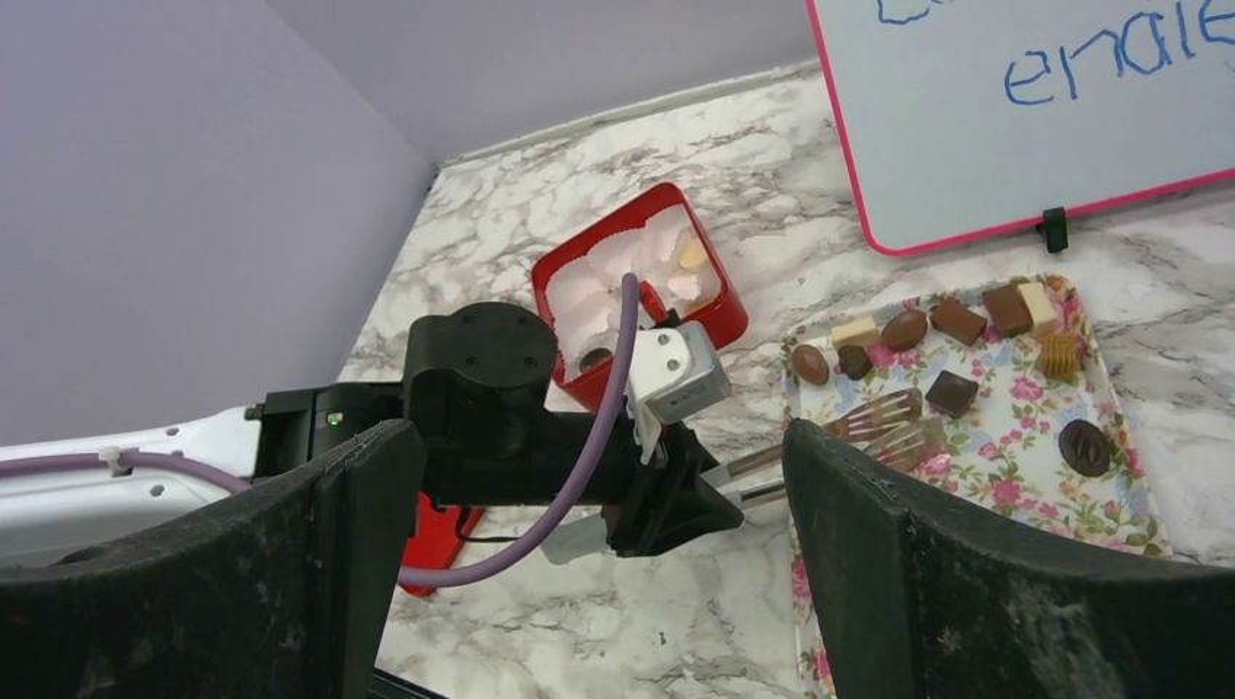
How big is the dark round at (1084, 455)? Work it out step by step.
True size ≈ 3.3 cm
Opposite edges: (1084, 421), (1084, 475)
Size in the image = 475 − 421 = 54 px
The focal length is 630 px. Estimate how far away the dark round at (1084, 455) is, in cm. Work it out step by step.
Distance from the camera = focal length × true size ÷ size in the image = 630 × 3.3 ÷ 54 = 38.5 cm
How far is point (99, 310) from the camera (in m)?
0.702
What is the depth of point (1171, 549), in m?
0.356
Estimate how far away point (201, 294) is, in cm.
79.2
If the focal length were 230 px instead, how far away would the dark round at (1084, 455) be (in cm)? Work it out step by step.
Distance from the camera = focal length × true size ÷ size in the image = 230 × 3.3 ÷ 54 = 14.1 cm
